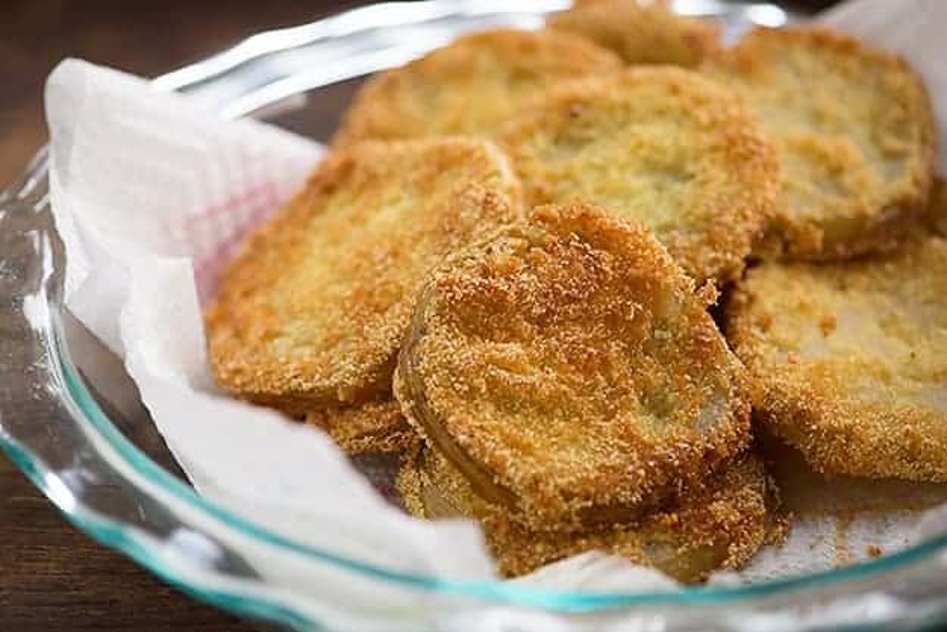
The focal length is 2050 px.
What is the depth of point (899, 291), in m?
0.45
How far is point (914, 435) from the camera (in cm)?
40.3
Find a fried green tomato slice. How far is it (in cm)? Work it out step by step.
Pixel: (643, 538)
Opposite edges: (406, 508), (782, 532)
Span in the image = √((782 − 406)² + (532 − 508)²) = 377 px
Physical span ≈ 7.2 cm
Depth = focal length × physical span ÷ span in the image = 2050 × 7.2 ÷ 377 = 39.2 cm
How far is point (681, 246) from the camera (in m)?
0.43
